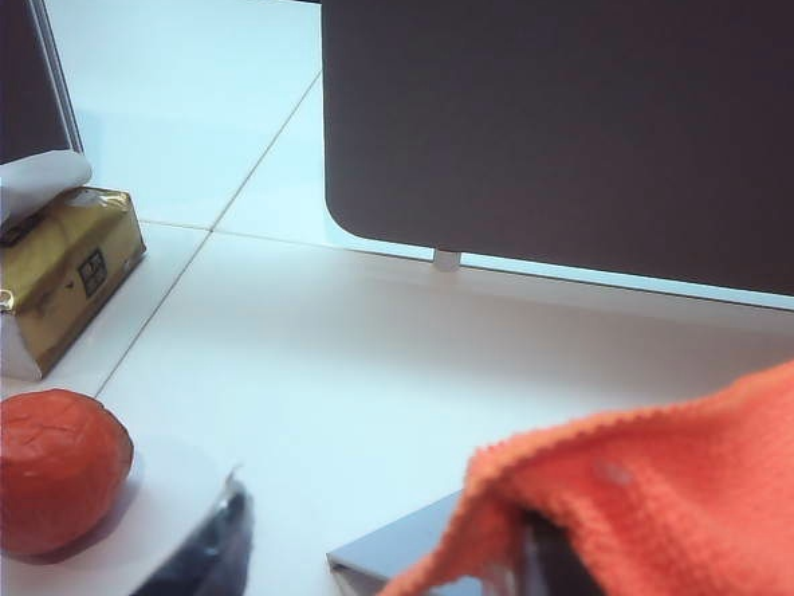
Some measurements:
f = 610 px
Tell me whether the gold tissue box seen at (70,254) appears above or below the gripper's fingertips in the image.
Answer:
The gold tissue box seen at (70,254) appears above the gripper's fingertips in the image.
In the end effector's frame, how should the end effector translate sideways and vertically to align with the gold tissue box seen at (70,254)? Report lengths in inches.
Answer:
The sideways and vertical offset from the gripper's axis to the gold tissue box seen at (70,254) is 9.0 inches to the left and 3.8 inches down.
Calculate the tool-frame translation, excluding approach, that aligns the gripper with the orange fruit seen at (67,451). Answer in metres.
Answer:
The in-plane displacement from the gripper axis to the orange fruit seen at (67,451) amounts to 0.155 metres to the left and 0.118 metres down.
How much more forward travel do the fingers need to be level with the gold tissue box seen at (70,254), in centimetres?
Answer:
Ignoring sideways offset, the gold tissue box seen at (70,254) is ahead of the fingertips along the approach axis by 27.9 centimetres.
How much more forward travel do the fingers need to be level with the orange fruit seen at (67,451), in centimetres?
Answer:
The orange fruit seen at (67,451) lies ahead of the gripper tips, along the gripper axis, by 13.1 centimetres.
